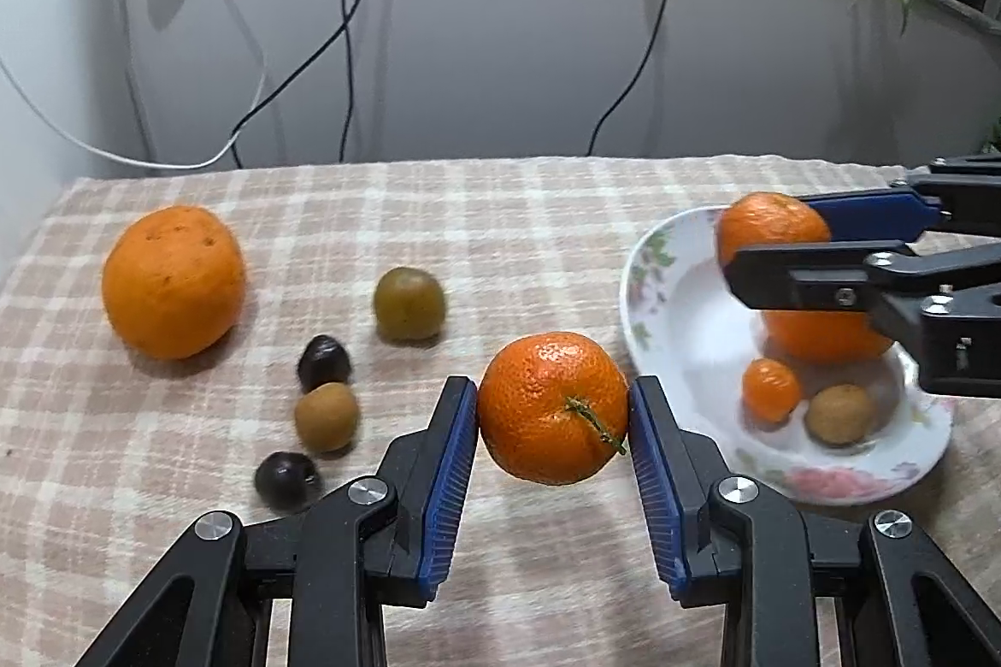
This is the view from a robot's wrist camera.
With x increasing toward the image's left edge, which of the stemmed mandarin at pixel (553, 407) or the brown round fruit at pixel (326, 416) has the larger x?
the brown round fruit
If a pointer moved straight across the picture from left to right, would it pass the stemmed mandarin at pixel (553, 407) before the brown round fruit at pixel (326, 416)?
no
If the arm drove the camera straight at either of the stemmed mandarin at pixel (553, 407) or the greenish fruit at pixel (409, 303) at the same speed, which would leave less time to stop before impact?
the stemmed mandarin
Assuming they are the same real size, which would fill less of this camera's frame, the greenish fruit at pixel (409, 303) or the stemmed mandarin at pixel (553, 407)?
the greenish fruit
